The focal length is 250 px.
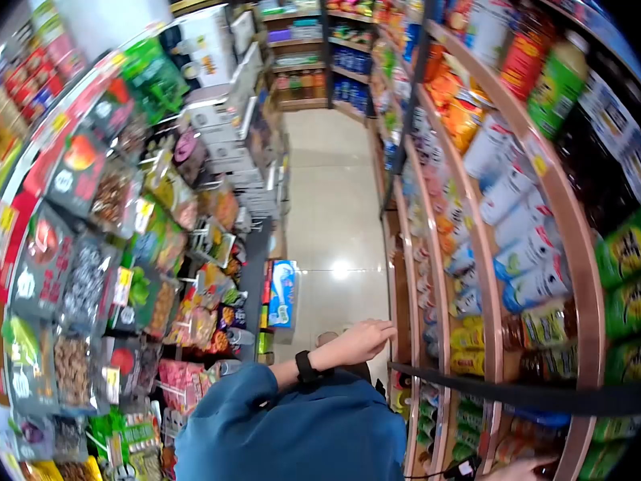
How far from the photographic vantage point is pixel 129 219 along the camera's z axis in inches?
14.76

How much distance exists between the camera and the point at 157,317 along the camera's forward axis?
0.492 metres

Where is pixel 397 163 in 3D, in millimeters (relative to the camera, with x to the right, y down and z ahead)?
(356, -355, 1061)

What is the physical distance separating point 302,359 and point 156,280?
1.323ft

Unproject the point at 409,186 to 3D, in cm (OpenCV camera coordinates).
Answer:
(38.2, -22.9, 99.0)

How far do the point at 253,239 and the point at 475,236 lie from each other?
3.530 feet

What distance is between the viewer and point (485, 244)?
426 millimetres

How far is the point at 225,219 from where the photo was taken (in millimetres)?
962

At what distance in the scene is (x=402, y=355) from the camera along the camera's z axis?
1.034 m

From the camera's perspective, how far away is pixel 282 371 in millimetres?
358

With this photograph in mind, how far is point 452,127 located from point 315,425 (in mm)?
660

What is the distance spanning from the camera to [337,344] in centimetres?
37.7

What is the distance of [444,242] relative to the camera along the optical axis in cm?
67.7

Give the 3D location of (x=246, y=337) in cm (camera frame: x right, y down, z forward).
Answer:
(-33.5, 44.1, 103.2)

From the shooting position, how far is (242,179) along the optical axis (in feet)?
3.256
